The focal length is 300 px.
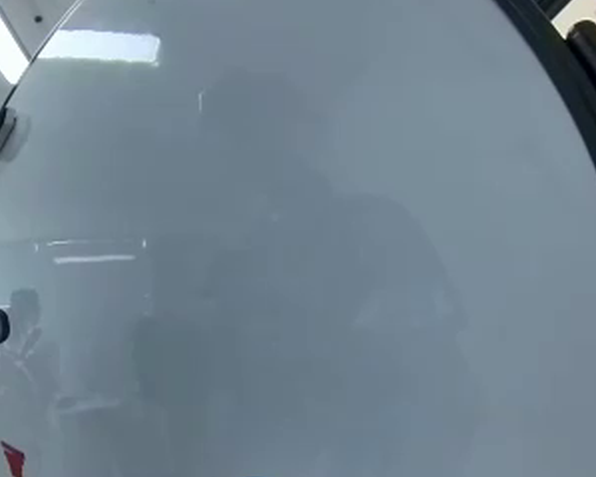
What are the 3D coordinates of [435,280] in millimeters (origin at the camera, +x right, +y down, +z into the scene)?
(59, 15, 125)

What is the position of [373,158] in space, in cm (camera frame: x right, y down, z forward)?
(3.7, -3.9, 15.2)

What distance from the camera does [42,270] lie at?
0.887 feet

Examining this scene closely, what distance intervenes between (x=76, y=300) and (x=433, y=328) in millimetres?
279

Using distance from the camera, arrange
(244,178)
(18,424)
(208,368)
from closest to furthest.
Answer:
(208,368)
(244,178)
(18,424)

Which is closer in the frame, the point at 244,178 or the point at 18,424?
the point at 244,178

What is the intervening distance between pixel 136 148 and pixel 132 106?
0.05m

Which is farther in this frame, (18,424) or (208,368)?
(18,424)

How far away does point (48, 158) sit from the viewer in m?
0.32

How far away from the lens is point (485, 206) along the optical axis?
127 mm

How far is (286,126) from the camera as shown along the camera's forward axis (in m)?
0.18

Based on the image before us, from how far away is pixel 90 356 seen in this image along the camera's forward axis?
20.3cm

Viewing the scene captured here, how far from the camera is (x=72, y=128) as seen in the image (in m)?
0.30

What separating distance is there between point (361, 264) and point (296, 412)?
0.08 metres

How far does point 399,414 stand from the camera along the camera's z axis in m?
0.11

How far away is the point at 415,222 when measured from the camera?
0.14 m

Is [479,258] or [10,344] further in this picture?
[10,344]

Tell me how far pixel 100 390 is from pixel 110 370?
0.02 meters

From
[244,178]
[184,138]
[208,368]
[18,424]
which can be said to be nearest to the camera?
[208,368]

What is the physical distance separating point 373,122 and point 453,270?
0.269 feet

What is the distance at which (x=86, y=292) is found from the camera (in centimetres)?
22.2

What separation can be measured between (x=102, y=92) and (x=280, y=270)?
0.976 feet

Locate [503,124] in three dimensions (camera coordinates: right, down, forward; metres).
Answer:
(0.093, -0.057, 0.132)
